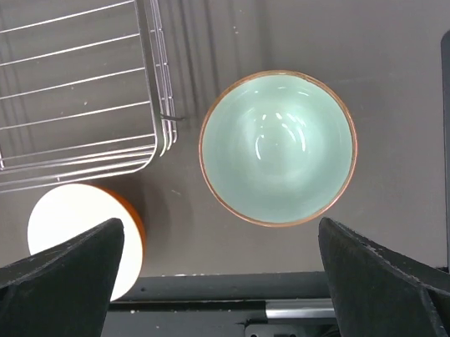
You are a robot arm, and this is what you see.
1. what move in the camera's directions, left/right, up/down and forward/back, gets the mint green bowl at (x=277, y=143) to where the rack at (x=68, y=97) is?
0.211 m to the left; 0.052 m up; 0.034 m forward
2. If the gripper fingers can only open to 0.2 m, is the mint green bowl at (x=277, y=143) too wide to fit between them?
No
